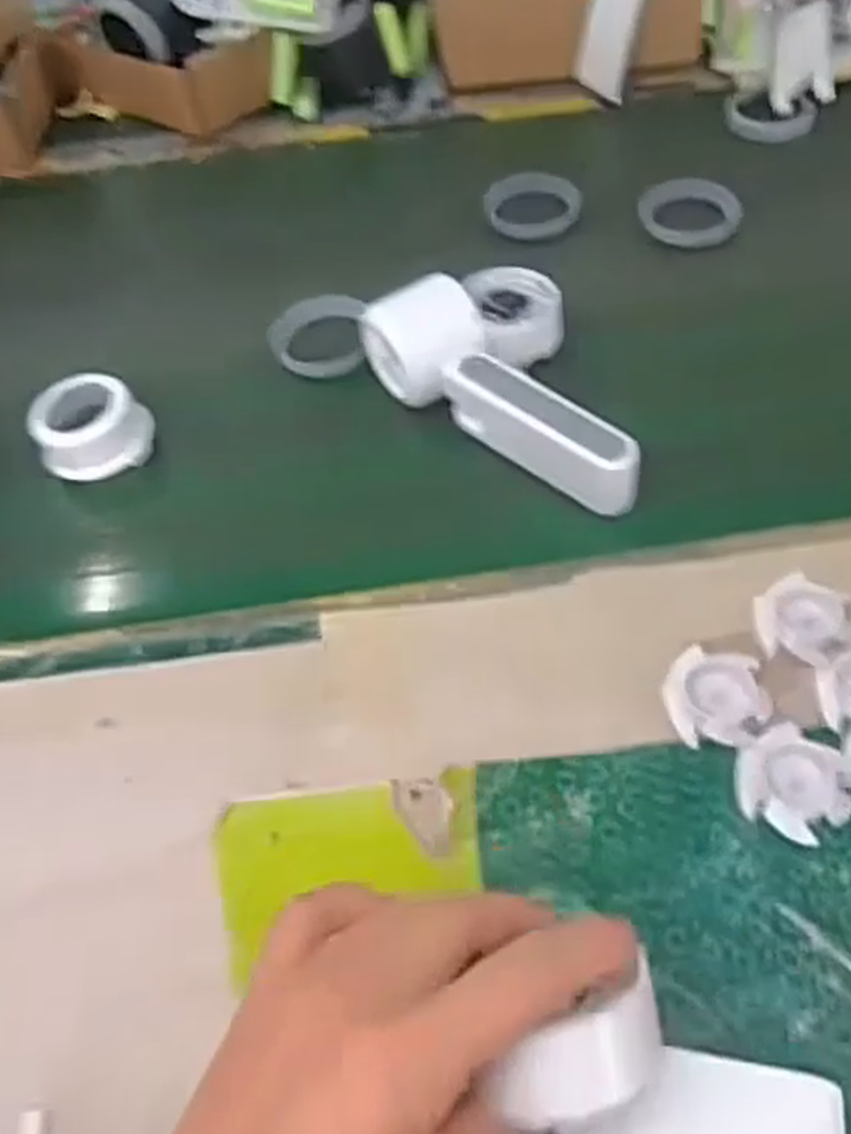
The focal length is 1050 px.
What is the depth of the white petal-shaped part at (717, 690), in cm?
40.8
